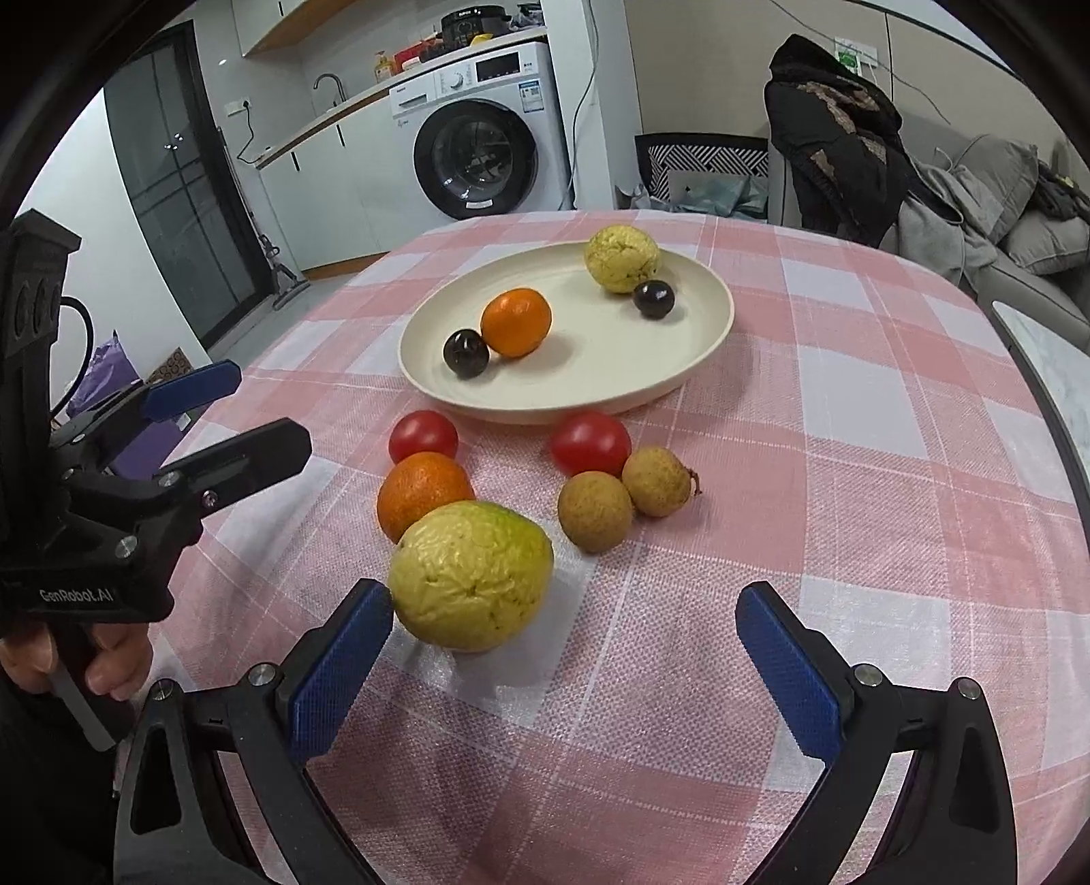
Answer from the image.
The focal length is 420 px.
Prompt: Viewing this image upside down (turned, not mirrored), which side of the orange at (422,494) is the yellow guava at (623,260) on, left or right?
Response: Left

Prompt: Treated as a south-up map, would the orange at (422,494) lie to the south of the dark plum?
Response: No

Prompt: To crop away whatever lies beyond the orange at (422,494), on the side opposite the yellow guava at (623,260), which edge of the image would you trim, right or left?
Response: Left

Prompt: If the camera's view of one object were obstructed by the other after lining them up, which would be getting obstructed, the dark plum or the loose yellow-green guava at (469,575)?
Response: The dark plum

